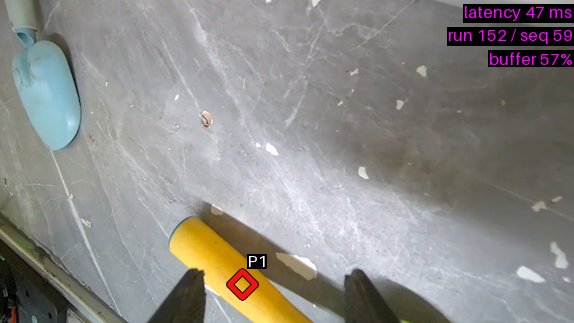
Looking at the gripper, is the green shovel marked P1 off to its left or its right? left
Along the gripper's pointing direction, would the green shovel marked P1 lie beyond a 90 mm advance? no
